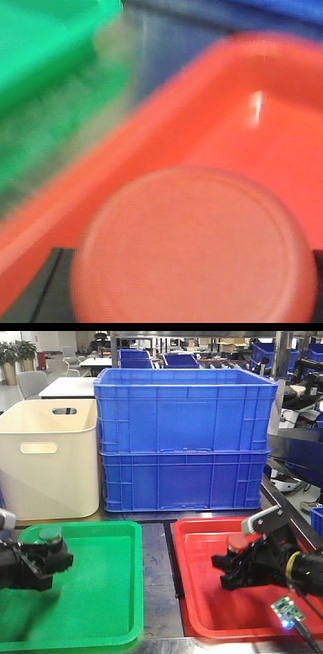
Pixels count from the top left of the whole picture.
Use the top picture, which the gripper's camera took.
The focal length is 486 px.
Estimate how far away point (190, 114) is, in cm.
24.8
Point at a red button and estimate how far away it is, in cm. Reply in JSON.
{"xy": [191, 275], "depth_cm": 7.6}
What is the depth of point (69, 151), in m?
0.257
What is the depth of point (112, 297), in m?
0.074
